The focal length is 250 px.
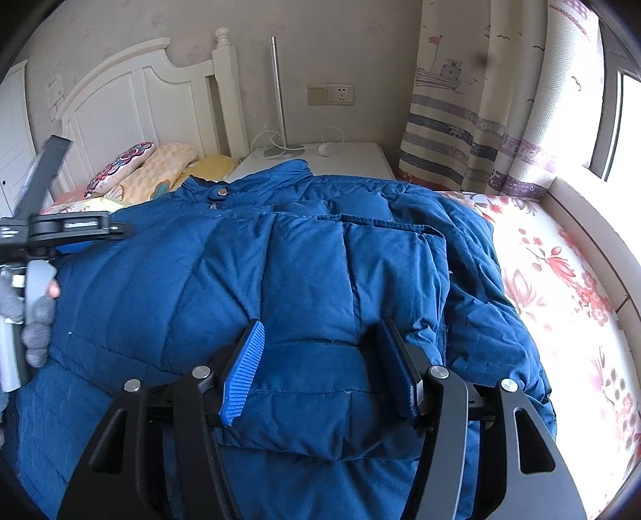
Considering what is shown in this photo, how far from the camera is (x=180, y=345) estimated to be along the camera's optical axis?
3.99 inches

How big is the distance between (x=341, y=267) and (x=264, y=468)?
10.6cm

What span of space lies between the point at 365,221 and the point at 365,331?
7.1cm

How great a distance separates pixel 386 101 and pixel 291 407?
99.8cm

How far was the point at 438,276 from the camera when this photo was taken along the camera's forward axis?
121 millimetres

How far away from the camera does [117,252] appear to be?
0.152 m

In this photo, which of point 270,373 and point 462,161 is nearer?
point 270,373

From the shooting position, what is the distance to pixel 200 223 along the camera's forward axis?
16.5cm

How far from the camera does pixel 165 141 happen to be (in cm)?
84.0

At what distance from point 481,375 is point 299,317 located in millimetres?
99

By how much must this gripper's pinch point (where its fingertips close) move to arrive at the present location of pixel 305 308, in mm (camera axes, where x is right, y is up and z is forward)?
(-9, 17, -16)

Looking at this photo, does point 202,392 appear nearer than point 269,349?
Yes

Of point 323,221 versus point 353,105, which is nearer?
point 323,221

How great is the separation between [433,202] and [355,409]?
180 mm

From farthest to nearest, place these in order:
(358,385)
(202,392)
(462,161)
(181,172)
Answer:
(181,172) → (462,161) → (358,385) → (202,392)

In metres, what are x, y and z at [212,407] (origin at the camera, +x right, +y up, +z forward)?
(-0.033, -0.043, 0.060)

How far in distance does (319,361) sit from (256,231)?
0.089 m

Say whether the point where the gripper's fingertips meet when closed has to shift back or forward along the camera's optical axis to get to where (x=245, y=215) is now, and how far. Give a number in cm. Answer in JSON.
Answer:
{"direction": "forward", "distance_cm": 3.7}

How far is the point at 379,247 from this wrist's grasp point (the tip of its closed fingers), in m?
0.055

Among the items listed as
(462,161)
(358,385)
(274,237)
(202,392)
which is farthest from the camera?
(462,161)

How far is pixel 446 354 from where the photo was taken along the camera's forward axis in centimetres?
11.4

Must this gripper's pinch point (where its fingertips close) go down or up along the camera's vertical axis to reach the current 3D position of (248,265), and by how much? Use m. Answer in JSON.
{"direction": "up", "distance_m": 0.036}

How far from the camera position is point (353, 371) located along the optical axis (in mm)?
96

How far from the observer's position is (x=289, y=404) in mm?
87

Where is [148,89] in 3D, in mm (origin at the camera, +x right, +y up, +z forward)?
(-752, 757, 656)

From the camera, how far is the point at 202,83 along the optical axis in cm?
68.3

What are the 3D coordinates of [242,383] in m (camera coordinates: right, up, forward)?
(-0.029, -0.043, 0.080)
